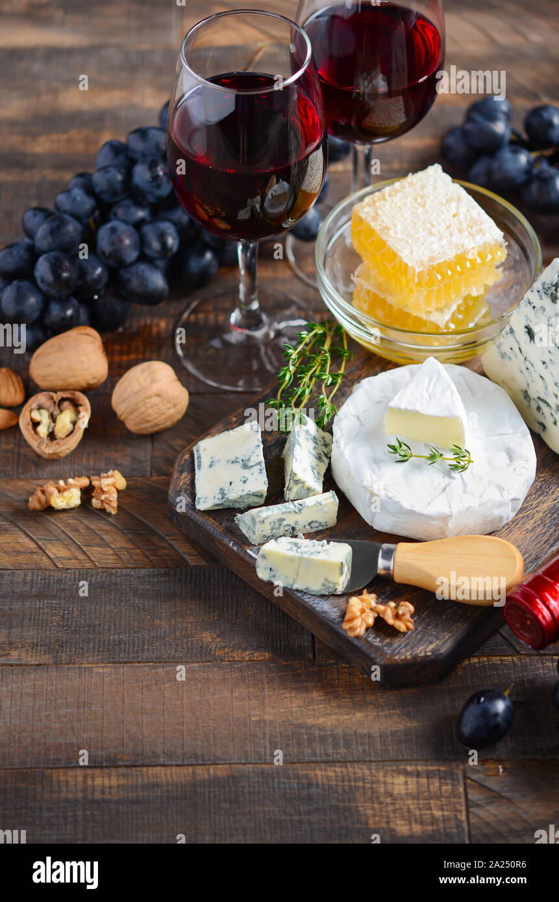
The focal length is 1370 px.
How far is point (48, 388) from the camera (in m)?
0.787
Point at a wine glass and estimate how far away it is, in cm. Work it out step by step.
Location: (243, 180)
Edge pixels: (237, 389), (251, 10)
Size in the image = sqrt((251 - 237)**2 + (389 - 10)**2) = 379 px
Real size ~ 19.3 cm
Distance from the camera = focal length * real size / size in the image = 1370 * 19.3 / 379 = 69.8 cm
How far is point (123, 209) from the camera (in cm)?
79.6
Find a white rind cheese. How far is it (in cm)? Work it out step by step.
Location: (434, 483)
Edge pixels: (333, 455), (534, 471)
Size in the image = sqrt((534 - 333)**2 + (471 - 455)**2) = 202 px
Real size ~ 10.3 cm
Distance from the camera = focal length * real size / size in the image = 1370 * 10.3 / 202 = 69.9 cm
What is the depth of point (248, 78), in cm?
70.6
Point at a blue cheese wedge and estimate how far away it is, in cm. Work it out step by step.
Location: (289, 518)
Edge pixels: (239, 529), (337, 507)
Size in the image = sqrt((337 - 239)**2 + (529 - 507)**2) = 100 px
Real size ~ 5.1 cm
Distance from the camera = focal length * real size / size in the image = 1370 * 5.1 / 100 = 69.9 cm
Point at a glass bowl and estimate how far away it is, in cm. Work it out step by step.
Location: (408, 339)
Edge pixels: (319, 289), (537, 274)
Size in the image = sqrt((537 - 319)**2 + (289 - 274)**2) = 219 px
Real size ~ 12.7 cm
Distance from the camera = focal length * real size / size in the image = 1370 * 12.7 / 219 = 79.4 cm
